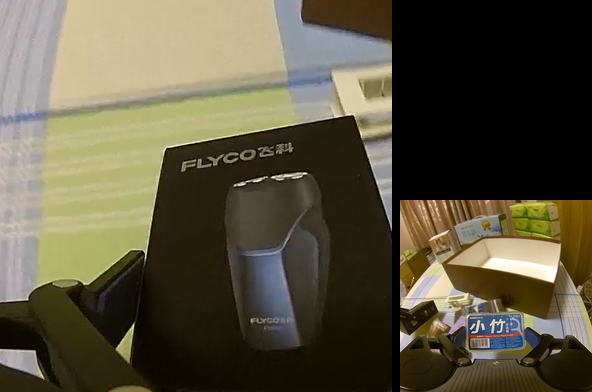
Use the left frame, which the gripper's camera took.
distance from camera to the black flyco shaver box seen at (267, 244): 13 centimetres
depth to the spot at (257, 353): 11 centimetres
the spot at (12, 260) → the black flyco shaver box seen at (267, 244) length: 17 centimetres
